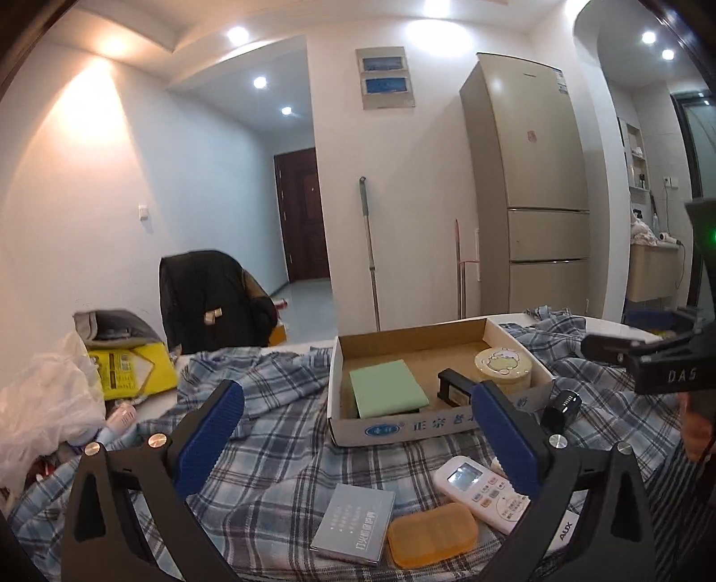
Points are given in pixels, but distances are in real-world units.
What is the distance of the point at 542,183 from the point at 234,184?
3.055 m

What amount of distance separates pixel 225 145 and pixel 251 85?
31.92 inches

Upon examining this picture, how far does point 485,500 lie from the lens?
149 mm

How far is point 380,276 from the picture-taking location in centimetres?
169.0

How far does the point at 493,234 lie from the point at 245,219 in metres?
2.838

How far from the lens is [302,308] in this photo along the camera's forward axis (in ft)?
10.555

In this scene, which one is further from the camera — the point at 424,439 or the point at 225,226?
the point at 225,226

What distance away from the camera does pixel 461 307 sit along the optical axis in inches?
57.84

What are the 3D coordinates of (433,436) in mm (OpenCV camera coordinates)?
(75, 133, 242)

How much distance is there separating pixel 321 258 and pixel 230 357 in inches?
158.26

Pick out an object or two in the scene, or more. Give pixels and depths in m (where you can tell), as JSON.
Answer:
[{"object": "round cream tin", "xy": [504, 367], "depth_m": 0.261}, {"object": "orange case", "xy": [432, 540]}, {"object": "white remote", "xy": [479, 490], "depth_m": 0.160}, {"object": "yellow package", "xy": [130, 369], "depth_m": 0.358}, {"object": "shallow cardboard box", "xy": [394, 430], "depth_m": 0.236}, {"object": "black block", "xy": [452, 389], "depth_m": 0.277}]

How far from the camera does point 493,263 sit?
53.85 inches

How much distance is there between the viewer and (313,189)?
13.312 ft

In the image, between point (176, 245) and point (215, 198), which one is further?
point (215, 198)

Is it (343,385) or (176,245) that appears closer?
(343,385)

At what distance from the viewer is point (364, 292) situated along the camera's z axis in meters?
1.727

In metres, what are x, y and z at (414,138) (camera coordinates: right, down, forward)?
(0.342, -0.994, 1.433)

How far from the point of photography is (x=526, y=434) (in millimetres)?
64
